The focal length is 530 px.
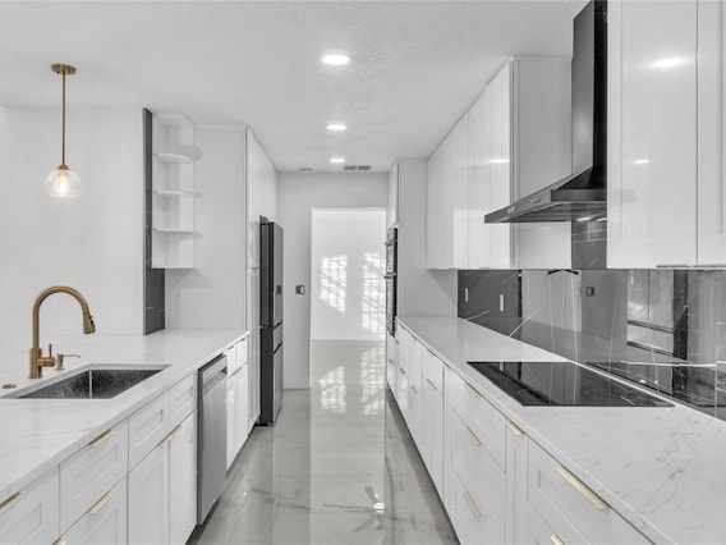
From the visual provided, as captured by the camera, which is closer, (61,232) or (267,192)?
(61,232)

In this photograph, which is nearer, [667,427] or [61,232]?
[667,427]

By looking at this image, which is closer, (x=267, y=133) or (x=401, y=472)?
(x=401, y=472)

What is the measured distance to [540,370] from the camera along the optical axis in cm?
243

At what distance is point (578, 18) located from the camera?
207cm

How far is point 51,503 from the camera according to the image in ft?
4.30

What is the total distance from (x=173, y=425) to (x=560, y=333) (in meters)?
2.02

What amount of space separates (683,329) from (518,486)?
782mm

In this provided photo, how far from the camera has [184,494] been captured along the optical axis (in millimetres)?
2490

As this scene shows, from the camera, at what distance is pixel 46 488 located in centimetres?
129

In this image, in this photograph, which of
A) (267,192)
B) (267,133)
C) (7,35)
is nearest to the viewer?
(7,35)

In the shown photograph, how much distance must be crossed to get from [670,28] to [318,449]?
3.48 metres

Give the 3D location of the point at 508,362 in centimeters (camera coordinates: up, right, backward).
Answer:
(-44, 71, -262)

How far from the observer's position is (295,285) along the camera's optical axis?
5.98 meters

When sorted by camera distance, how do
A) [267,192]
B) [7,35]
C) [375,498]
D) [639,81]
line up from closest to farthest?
1. [639,81]
2. [7,35]
3. [375,498]
4. [267,192]

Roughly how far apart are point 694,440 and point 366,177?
4.94m

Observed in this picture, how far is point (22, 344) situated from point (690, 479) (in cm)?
381

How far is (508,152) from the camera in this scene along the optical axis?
269 cm

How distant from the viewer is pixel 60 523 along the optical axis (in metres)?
1.36

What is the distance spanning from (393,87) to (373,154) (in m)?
1.85

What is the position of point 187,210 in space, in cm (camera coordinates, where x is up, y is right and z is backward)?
(47, -134, -403)

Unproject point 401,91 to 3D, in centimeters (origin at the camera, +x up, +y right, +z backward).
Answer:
(110, 24, -326)

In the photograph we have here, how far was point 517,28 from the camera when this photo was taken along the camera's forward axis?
2374 mm
